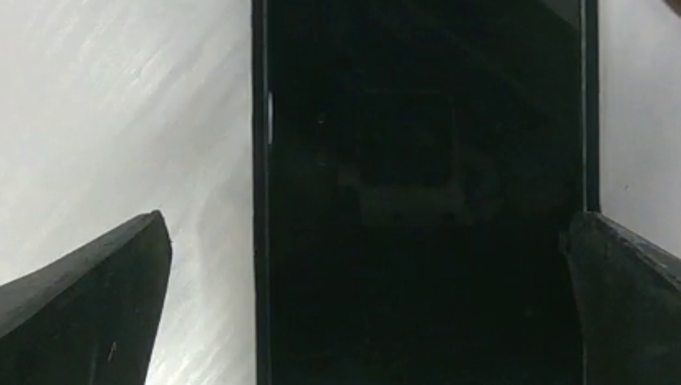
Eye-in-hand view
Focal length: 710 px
Can you tell how far the surface at (300, 28) is from the camera? Roughly is fine.
Answer:
16 cm
Can you tell how far the surface at (401, 64) is from the camera? Roughly is fine.
Answer:
16 cm
Can you tell how far the surface at (213, 362) is from the camera? Roughly is fine.
Answer:
17 cm
Can you tell how far the surface at (169, 379) is from the camera? Roughly is fine.
Answer:
17 cm
Can you tell how far the surface at (112, 184) is from the camera? Roughly is fine.
Answer:
17 cm
Can you tell how far the surface at (58, 171) is from the camera? Roughly is fine.
Answer:
17 cm
Estimate the camera's range to the surface at (563, 344). Roughly is fine.
Answer:
16 cm
